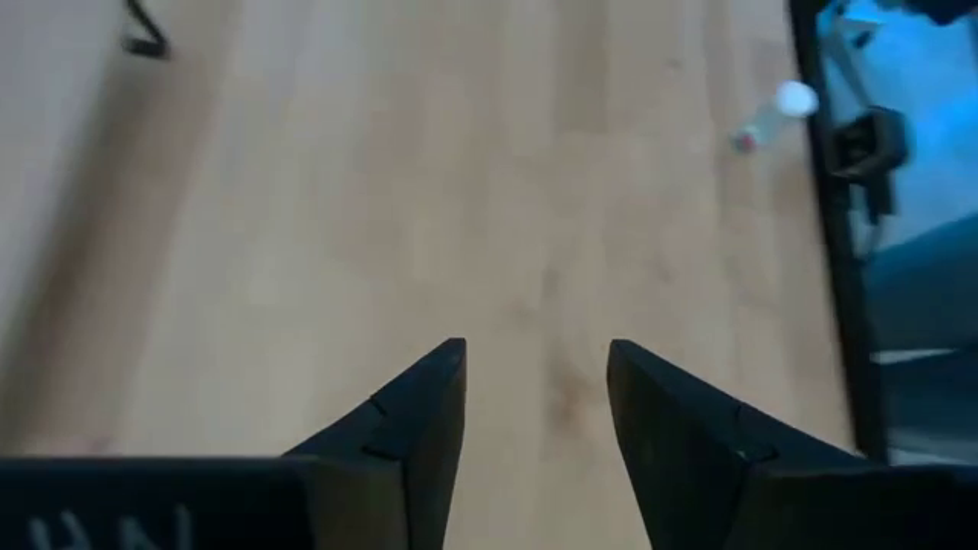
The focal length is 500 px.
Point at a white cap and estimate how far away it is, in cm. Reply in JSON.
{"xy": [796, 100], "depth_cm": 35.4}
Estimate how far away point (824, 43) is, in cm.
47.0
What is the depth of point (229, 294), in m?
0.299
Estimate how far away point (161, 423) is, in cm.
27.2
